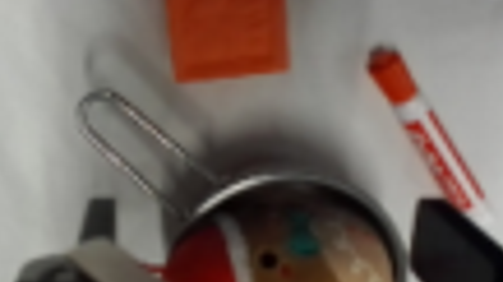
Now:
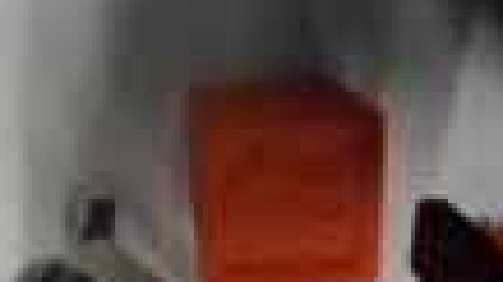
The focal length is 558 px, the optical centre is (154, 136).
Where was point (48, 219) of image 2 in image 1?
[73, 65]
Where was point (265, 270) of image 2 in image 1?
[215, 66]
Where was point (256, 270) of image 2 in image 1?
[209, 66]
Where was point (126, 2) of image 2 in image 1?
out of view
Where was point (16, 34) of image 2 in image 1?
out of view
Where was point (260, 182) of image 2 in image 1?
[208, 5]
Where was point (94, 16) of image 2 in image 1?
out of view
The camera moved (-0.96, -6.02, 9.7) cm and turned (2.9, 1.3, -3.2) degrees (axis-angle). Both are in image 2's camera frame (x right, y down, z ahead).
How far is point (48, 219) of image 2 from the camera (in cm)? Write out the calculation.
Same point in image 1: (73, 65)
Lens distortion: small
Corrected for the turn = (73, 65) rotated by (-2.9, -1.3, 3.2) degrees = (64, 89)
Parallax in y = 89 - 219 = -130 px
Pixels from centre = 89 - 136 = -47 px
Depth = (focal length · move down - pixels from centre · move ahead) / parallax = (558 · (-6.02) - (-47) · 9.7) / (-130) = (-3359.16 - (-455.9)) / (-130) = -2903.26 / (-130) = 22.3 cm
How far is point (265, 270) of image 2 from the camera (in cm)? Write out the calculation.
Same point in image 1: (215, 66)
Lens distortion: small
Corrected for the turn = (215, 66) rotated by (-2.9, -1.3, 3.2) degrees = (205, 98)
Parallax in y = 98 - 270 = -172 px
Pixels from centre = 98 - 136 = -38 px
Depth = (focal length · move down - pixels from centre · move ahead) / parallax = (558 · (-6.02) - (-38) · 9.7) / (-172) = (-3359.16 - (-368.6)) / (-172) = -2990.56 / (-172) = 17.4 cm
